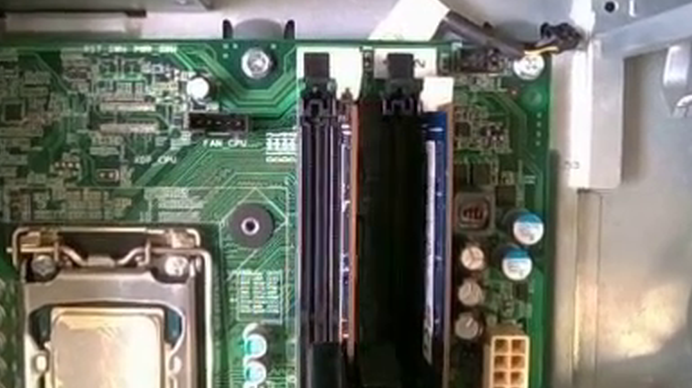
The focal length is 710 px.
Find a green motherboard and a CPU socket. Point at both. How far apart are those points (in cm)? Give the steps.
Green motherboard: pixel (4, 254), depth ~ 19.1 cm
CPU socket: pixel (117, 299), depth ~ 18.8 cm
Difference in the image plane ~ 3.3 cm
Depth difference = 19.1 - 18.8 = 0.3 cm
Distance = sqrt(difference in the image plane**2 + depth difference**2) = sqrt(3.3**2 + 0.3**2) = 3.3 cm
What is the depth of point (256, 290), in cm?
19.2
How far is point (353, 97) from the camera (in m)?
0.171
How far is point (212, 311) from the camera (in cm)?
19.1
